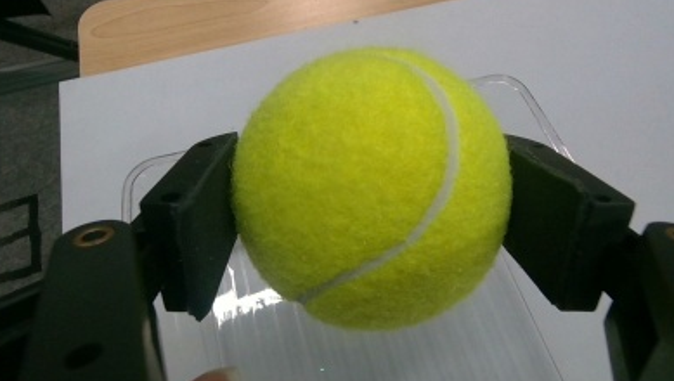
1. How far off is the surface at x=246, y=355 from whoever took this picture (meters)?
About 0.173 meters
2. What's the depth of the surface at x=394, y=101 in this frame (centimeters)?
About 8.0 centimeters
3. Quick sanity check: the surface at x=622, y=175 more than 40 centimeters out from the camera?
No
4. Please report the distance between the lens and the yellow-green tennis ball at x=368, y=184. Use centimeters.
About 7.7 centimeters
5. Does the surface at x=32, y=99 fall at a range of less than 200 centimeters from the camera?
Yes
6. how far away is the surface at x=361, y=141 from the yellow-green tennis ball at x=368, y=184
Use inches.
About 0.4 inches
